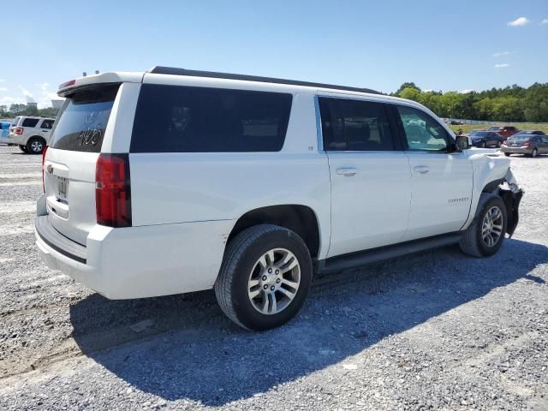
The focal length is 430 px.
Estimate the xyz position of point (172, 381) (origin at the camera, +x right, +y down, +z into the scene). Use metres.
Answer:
(-0.67, 1.16, 2.84)

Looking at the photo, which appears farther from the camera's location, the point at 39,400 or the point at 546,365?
the point at 546,365

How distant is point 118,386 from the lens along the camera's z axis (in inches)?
109

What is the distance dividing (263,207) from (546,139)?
29.6 meters

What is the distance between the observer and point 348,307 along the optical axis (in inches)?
160

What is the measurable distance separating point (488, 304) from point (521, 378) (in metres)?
1.31

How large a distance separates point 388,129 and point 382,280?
65.3 inches

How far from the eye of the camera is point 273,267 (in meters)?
3.52

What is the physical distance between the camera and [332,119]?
394 centimetres

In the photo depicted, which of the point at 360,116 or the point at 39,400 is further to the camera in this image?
the point at 360,116

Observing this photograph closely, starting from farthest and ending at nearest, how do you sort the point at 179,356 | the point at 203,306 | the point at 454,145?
1. the point at 454,145
2. the point at 203,306
3. the point at 179,356

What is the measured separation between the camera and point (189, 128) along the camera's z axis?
3.11 meters

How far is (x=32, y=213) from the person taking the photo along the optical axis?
24.9 feet

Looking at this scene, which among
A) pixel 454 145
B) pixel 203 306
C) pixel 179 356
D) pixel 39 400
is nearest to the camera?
pixel 39 400

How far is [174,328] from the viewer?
3.59 meters

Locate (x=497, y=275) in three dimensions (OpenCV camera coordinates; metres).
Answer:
(2.64, 0.82, 5.08)

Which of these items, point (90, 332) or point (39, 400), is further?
point (90, 332)

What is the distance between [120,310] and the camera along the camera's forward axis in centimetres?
387

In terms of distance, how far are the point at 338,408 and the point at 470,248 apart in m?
3.75

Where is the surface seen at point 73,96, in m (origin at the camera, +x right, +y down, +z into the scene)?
(-1.67, -0.91, 3.59)

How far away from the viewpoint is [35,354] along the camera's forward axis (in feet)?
10.3

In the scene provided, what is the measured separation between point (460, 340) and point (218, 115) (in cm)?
263

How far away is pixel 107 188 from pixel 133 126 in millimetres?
452
